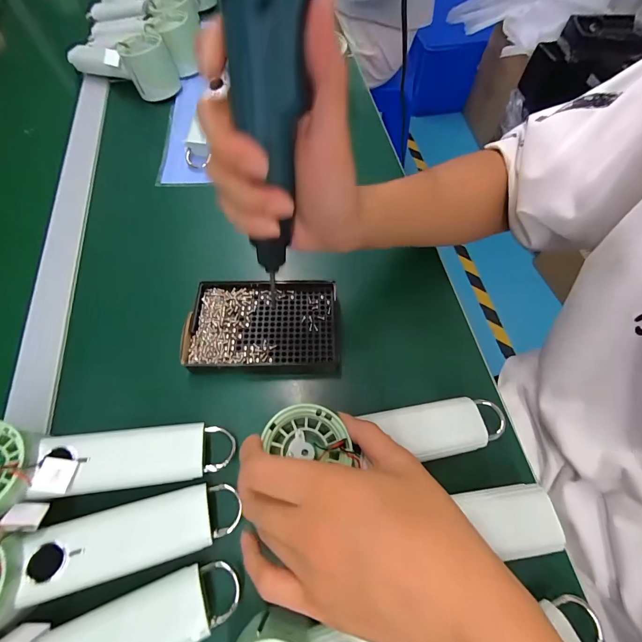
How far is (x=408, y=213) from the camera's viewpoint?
26.1cm

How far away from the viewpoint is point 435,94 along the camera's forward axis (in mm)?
1520

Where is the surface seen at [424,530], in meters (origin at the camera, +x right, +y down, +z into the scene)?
(0.050, 0.101, 0.159)

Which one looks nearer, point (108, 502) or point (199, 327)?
point (108, 502)

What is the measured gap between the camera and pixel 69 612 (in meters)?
0.213

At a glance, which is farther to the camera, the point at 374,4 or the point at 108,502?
the point at 374,4

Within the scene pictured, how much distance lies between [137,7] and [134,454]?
2.389 ft

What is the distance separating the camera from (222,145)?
0.171m

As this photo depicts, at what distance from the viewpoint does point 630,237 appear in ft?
0.763

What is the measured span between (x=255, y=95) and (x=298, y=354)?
201 mm

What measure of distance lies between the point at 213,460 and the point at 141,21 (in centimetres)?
68.3

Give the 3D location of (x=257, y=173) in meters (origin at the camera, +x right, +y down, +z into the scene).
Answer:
(-0.035, -0.081, 0.180)

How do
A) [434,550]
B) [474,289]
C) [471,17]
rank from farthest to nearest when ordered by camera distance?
1. [471,17]
2. [474,289]
3. [434,550]

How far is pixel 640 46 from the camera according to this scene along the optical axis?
0.878m

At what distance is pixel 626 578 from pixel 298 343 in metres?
0.332

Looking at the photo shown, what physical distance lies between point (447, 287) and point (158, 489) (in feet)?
1.051

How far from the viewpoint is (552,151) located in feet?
0.890

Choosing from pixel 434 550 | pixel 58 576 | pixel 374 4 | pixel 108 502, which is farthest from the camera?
pixel 374 4

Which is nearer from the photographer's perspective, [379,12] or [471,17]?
[379,12]

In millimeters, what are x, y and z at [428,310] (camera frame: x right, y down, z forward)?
(117, -11, 357)

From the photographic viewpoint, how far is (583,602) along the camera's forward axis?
221 mm

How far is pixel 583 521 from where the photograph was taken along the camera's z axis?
0.299 meters

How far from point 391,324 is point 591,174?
0.207 metres
